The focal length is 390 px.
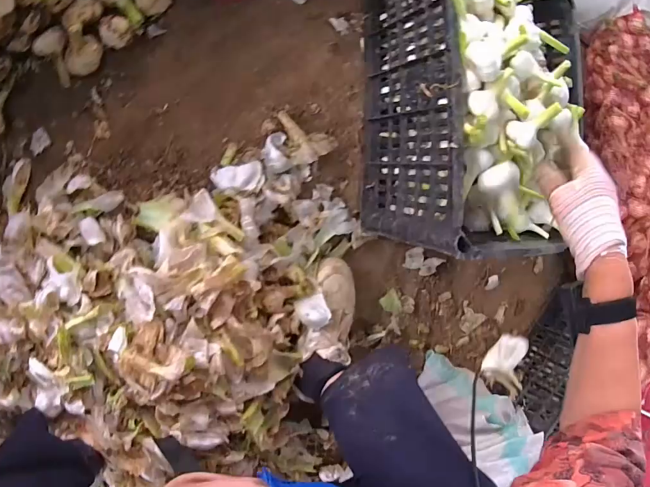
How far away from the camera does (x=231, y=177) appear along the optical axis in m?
0.541

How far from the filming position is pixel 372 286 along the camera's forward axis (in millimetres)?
702

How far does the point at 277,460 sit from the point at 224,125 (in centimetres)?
56.7

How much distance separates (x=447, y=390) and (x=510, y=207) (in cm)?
43.2

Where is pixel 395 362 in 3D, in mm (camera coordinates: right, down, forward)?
(90, 151, 480)

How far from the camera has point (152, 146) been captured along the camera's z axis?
0.508 metres

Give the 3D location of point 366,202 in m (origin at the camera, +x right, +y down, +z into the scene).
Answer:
(0.067, -0.066, 0.638)

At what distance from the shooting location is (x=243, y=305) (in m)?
0.529

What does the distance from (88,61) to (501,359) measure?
0.715m

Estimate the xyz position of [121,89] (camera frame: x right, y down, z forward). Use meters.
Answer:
(-0.286, -0.221, 0.473)

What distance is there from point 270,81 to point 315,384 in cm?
46.1

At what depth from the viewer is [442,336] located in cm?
78.7

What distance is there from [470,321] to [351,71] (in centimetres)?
57.1

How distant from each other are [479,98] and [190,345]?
0.485 meters

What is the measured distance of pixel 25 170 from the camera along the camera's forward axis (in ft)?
1.385

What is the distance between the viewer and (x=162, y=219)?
496mm

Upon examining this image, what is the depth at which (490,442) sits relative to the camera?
0.613 m

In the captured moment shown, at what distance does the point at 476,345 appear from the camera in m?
0.837
